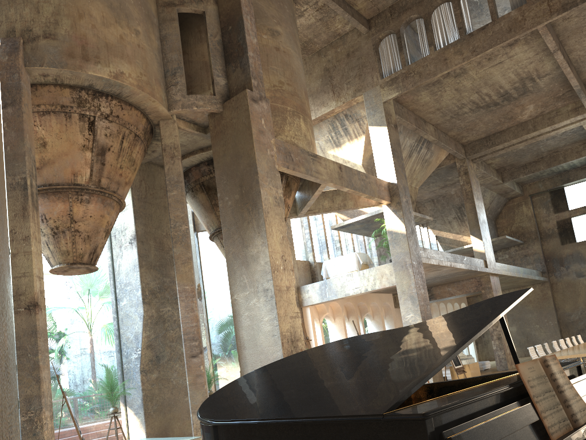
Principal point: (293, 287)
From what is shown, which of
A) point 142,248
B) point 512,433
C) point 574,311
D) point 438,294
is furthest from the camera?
point 574,311

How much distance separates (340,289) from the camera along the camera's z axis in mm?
16473

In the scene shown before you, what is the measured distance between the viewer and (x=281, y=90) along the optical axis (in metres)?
11.9

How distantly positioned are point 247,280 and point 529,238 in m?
23.6

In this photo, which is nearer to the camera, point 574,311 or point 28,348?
point 28,348

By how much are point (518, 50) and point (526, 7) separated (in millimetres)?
1963

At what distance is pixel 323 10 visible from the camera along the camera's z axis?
14901 millimetres

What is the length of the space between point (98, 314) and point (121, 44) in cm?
4114

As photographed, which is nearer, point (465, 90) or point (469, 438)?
point (469, 438)

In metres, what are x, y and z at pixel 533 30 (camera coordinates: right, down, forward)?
(6.51, -6.97, 13.64)

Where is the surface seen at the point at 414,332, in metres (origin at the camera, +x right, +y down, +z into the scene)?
(0.49, 0.18, 2.04)

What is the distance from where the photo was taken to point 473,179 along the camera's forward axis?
21.1 meters

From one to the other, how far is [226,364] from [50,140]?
4886 cm

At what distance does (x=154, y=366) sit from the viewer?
10977mm

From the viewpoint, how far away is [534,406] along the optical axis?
1.51 metres

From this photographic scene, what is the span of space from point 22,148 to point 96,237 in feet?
7.08

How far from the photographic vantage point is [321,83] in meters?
16.7

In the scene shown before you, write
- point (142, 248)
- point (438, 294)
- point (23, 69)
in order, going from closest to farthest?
point (23, 69)
point (142, 248)
point (438, 294)

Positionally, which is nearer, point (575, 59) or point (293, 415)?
point (293, 415)

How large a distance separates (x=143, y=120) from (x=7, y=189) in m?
3.08

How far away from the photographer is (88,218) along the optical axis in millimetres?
8796

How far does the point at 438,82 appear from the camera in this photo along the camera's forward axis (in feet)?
51.3

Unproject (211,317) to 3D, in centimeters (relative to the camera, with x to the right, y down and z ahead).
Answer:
(-839, 304, 5177)
